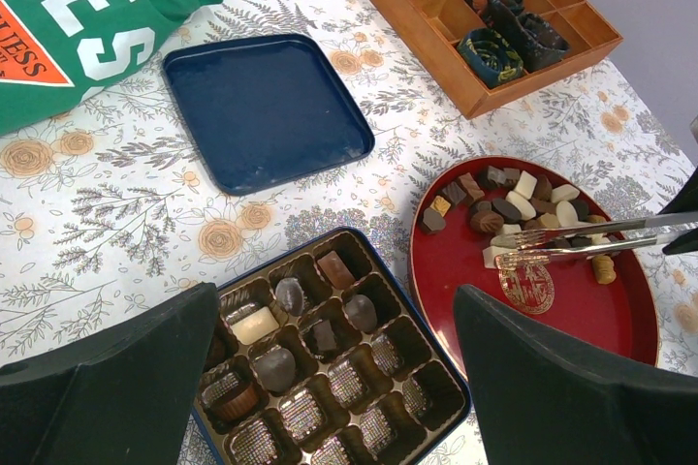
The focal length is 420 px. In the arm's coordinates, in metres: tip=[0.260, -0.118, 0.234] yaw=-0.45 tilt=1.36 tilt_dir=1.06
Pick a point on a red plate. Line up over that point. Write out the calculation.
Red plate: pixel (606, 314)
Spot straight below the gripper: (267, 376)
Error right in the picture: about 0.380 m
Error up in the picture: about 0.086 m
Picture right, in the arm's axes = (cos(yaw), sin(yaw)) = (cos(-0.45), sin(-0.45)) = (0.900, -0.435)
Picture up, in the arm's axes = (-sin(yaw), cos(yaw)) = (0.435, 0.900)
Move = error right * picture right + error up * picture up = 0.380 * (0.900, -0.435) + 0.086 * (0.435, 0.900) = (0.379, -0.088) m
New position = tip + move = (0.260, -0.118) + (0.379, -0.088) = (0.639, -0.206) m
Length of the move = sqrt(0.379^2 + (-0.088)^2) = 0.389 m
Lined up already (within 0.02 m)? 0.389 >= 0.02, so no
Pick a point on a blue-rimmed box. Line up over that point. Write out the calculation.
Blue-rimmed box: pixel (386, 394)
Spot straight below the gripper: (267, 376)
Error right in the picture: about 0.093 m
Error up in the picture: about -0.012 m
Picture right, in the arm's axes = (cos(yaw), sin(yaw)) = (cos(-0.45), sin(-0.45)) = (0.900, -0.435)
Picture up, in the arm's axes = (-sin(yaw), cos(yaw)) = (0.435, 0.900)
Move = error right * picture right + error up * picture up = 0.093 * (0.900, -0.435) + (-0.012) * (0.435, 0.900) = (0.078, -0.051) m
New position = tip + move = (0.260, -0.118) + (0.078, -0.051) = (0.338, -0.169) m
Length of the move = sqrt(0.078^2 + (-0.051)^2) = 0.093 m
Lined up already (within 0.02 m)? 0.093 >= 0.02, so no
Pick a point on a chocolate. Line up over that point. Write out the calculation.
Chocolate: pixel (332, 265)
Spot straight below the gripper: (267, 376)
Error right in the picture: about 0.047 m
Error up in the picture: about 0.093 m
Picture right, in the arm's axes = (cos(yaw), sin(yaw)) = (cos(-0.45), sin(-0.45)) = (0.900, -0.435)
Picture up, in the arm's axes = (-sin(yaw), cos(yaw)) = (0.435, 0.900)
Move = error right * picture right + error up * picture up = 0.047 * (0.900, -0.435) + 0.093 * (0.435, 0.900) = (0.083, 0.063) m
New position = tip + move = (0.260, -0.118) + (0.083, 0.063) = (0.343, -0.055) m
Length of the move = sqrt(0.083^2 + 0.063^2) = 0.104 m
Lined up already (within 0.02 m)? 0.104 >= 0.02, so no
